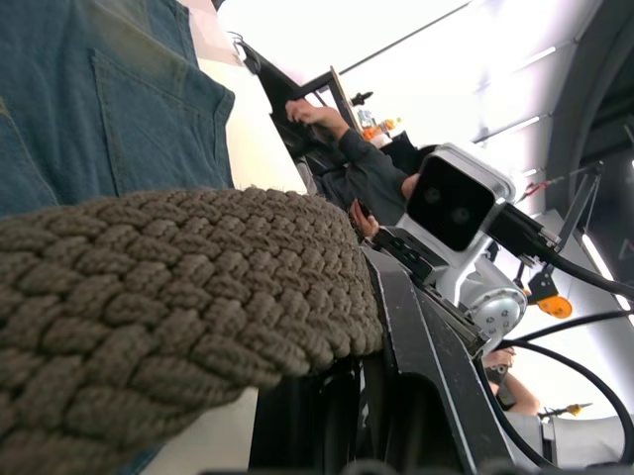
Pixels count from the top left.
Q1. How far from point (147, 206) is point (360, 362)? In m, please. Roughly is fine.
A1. 0.04 metres.

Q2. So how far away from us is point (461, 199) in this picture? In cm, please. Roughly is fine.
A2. 19 centimetres.

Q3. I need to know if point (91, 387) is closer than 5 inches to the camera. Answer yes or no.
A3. Yes.

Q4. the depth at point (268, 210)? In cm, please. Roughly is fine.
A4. 7 centimetres.

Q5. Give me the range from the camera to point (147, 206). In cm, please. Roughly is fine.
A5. 6 centimetres.

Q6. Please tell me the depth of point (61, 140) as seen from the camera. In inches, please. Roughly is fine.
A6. 9 inches.

